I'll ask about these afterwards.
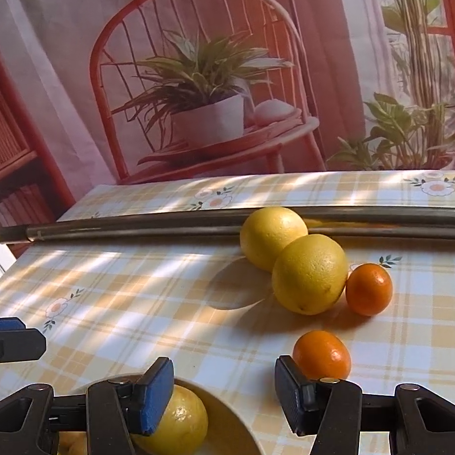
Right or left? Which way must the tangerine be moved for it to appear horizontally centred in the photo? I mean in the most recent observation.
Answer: Left
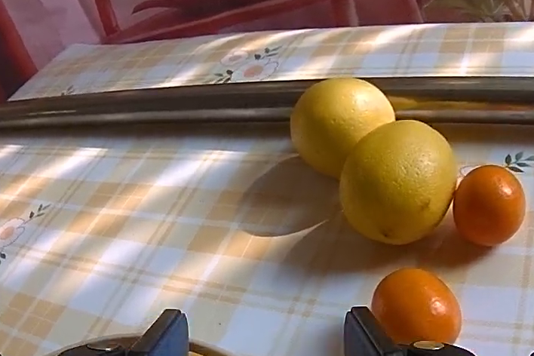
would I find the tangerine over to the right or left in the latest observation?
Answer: Right
